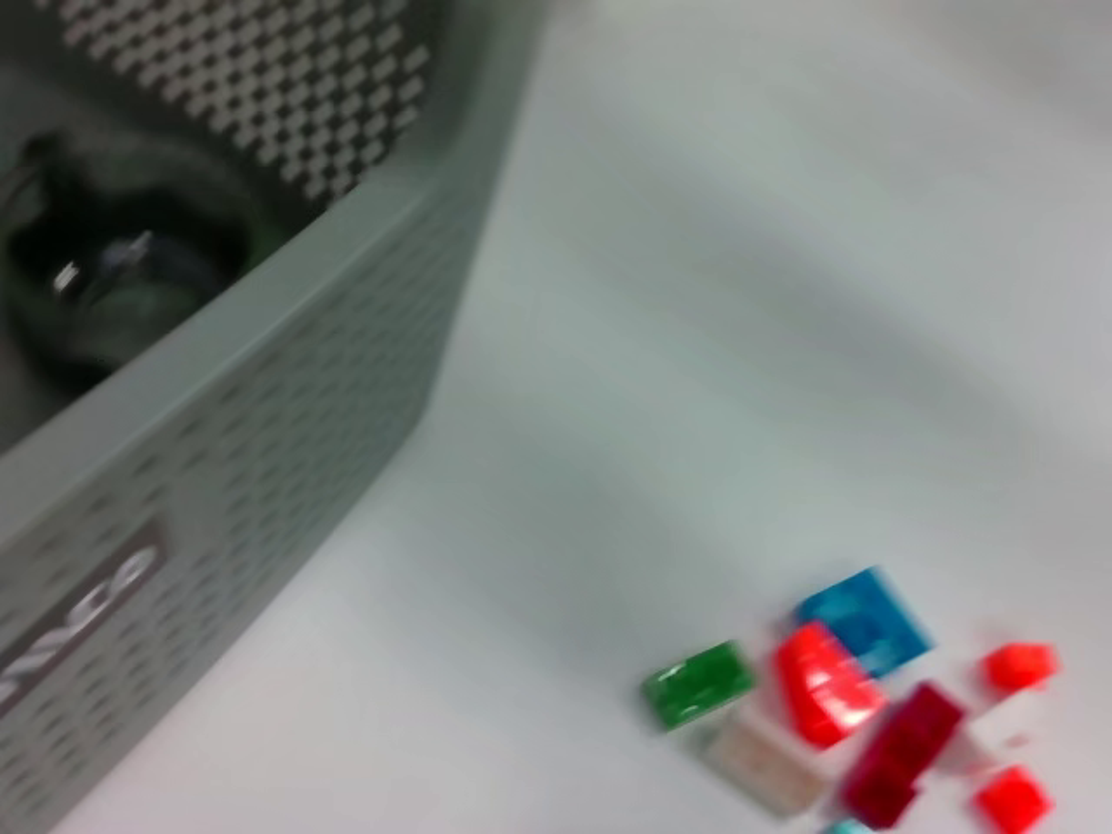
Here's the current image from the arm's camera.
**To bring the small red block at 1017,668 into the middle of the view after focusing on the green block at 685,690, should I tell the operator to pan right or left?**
right

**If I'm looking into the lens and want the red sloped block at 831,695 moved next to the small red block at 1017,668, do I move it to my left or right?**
left

